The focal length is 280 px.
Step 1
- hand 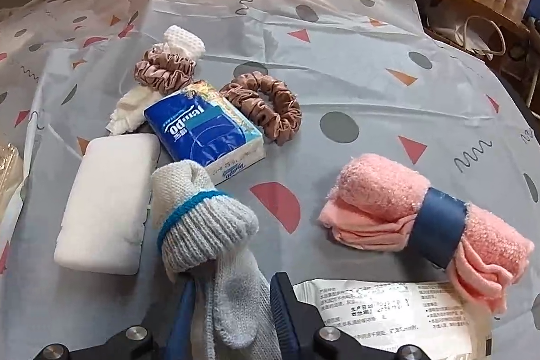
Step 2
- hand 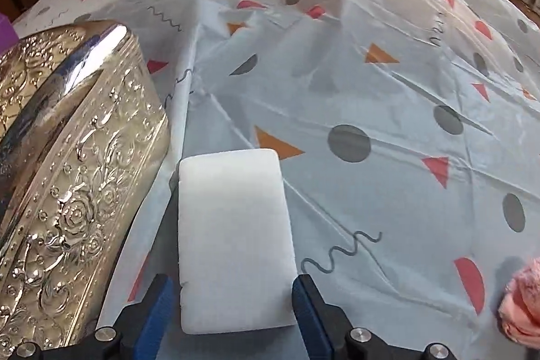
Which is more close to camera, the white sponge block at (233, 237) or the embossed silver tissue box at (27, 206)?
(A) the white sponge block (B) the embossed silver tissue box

(B)

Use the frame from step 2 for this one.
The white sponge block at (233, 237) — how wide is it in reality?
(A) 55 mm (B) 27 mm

(A)

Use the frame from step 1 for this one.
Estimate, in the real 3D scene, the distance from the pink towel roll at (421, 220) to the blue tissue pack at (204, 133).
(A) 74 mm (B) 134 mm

(B)

